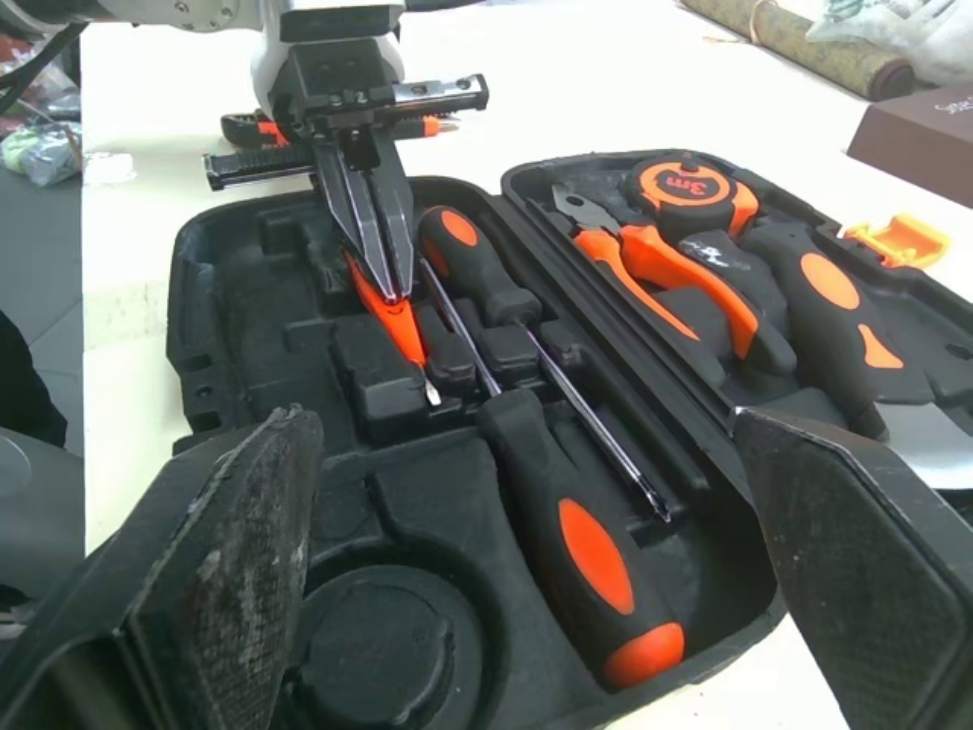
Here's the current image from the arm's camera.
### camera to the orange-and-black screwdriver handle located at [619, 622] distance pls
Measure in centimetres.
Approx. 13.8 cm

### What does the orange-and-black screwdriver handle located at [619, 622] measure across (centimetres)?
Approx. 2.5 cm

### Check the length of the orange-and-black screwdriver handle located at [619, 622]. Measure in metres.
Approx. 0.088 m

